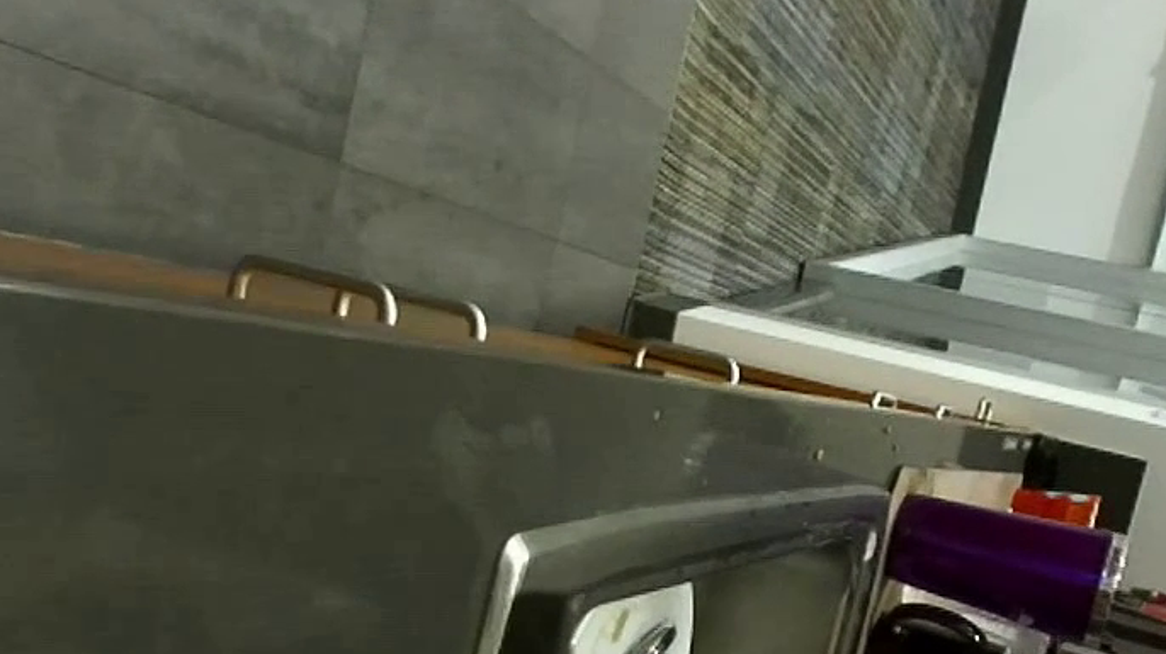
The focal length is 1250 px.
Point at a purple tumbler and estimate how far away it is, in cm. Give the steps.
Pixel: (1003, 561)
Edges: (988, 612), (1009, 513)
Size in the image = sqrt((1009 - 988)**2 + (612 - 513)**2) = 101 px
True size ~ 7.3 cm
Depth = focal length * true size / size in the image = 1250 * 7.3 / 101 = 90.3 cm
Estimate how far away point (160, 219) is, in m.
1.28
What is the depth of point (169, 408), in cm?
22.5
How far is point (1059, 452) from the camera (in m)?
2.02
